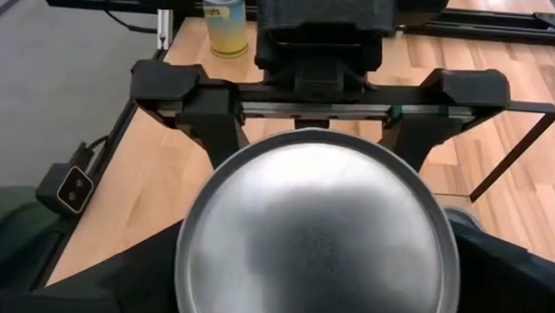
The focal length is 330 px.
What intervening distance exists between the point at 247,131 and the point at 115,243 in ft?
0.709

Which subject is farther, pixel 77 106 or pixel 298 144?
pixel 77 106

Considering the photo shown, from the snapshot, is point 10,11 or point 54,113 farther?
point 10,11

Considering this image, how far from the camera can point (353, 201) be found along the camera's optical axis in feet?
0.268

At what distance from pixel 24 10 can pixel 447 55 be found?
2.591 m

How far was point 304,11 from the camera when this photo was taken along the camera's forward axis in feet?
0.372

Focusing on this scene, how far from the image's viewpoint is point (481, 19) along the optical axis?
2.062 ft

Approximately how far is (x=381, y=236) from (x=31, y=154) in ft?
5.739

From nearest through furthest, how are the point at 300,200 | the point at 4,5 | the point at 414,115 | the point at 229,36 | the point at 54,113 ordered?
1. the point at 300,200
2. the point at 414,115
3. the point at 229,36
4. the point at 54,113
5. the point at 4,5

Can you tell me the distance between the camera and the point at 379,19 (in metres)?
0.110

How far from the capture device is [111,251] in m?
0.361

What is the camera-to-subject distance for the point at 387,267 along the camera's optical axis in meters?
0.076

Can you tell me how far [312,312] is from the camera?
2.93 inches

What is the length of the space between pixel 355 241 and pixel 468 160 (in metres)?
0.434

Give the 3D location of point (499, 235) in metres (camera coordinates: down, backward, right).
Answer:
(0.093, -0.371, 0.262)

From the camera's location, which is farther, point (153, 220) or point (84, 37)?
point (84, 37)

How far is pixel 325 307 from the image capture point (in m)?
0.075

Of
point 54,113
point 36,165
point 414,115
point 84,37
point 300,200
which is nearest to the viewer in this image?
point 300,200

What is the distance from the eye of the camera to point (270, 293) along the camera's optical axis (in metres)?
0.076

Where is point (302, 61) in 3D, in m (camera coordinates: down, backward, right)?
(-0.045, -0.156, 0.012)

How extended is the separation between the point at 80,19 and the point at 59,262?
7.302ft

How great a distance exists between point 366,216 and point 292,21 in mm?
73

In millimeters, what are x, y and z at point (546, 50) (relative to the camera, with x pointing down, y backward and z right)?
(-197, -592, 501)
